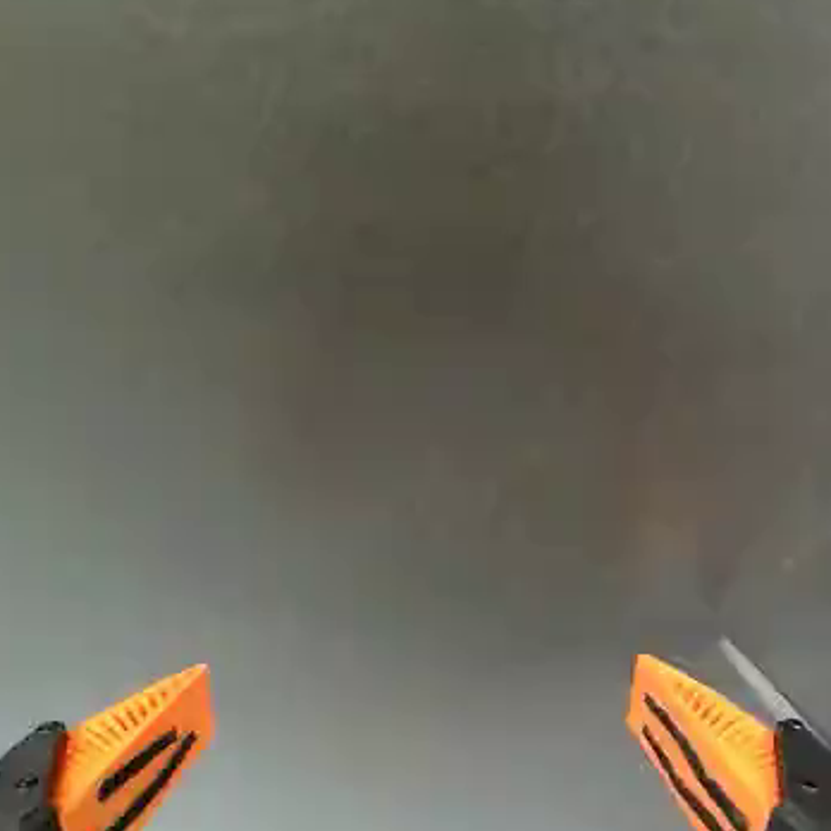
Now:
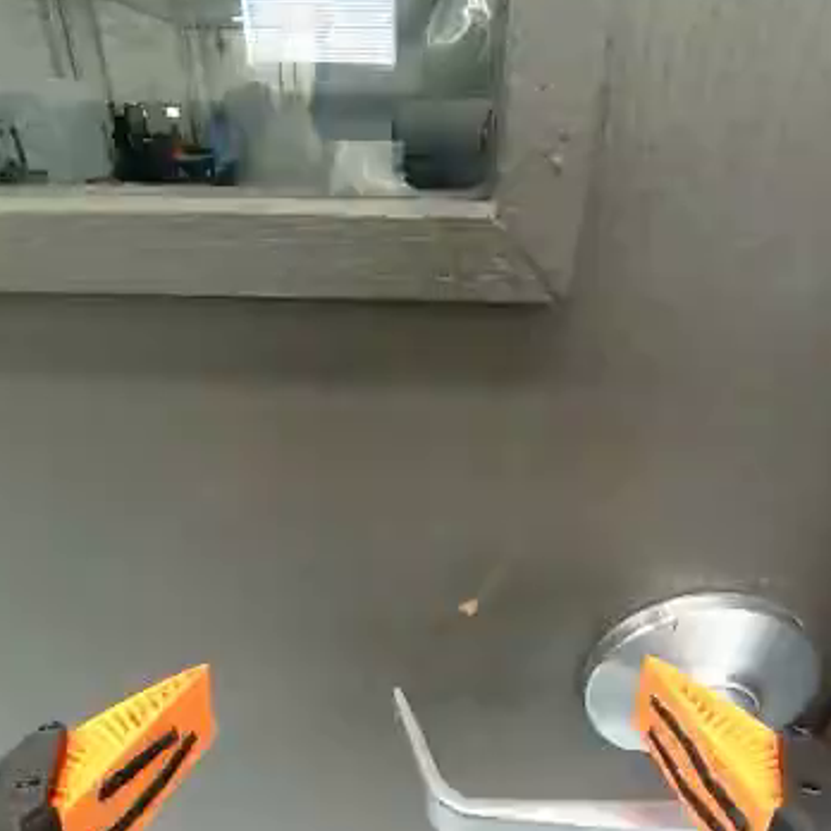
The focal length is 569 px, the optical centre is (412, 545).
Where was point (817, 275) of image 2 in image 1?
out of view
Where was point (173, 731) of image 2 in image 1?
on the gripper
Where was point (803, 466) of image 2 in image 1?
out of view
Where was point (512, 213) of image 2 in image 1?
out of view
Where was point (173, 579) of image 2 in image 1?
[324, 151]
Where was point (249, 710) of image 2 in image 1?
[415, 472]
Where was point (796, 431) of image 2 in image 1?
out of view
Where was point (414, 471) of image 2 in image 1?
out of view
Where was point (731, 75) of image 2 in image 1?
out of view
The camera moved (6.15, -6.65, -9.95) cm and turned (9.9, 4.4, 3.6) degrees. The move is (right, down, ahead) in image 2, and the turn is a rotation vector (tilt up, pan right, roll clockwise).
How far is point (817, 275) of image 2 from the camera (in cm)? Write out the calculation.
Same point in image 1: out of view, so can't triangulate
Estimated depth: about 14.4 cm
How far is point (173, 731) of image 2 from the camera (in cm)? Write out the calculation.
Same point in image 1: it moves with the camera, so can't triangulate
Estimated depth: about 15.5 cm
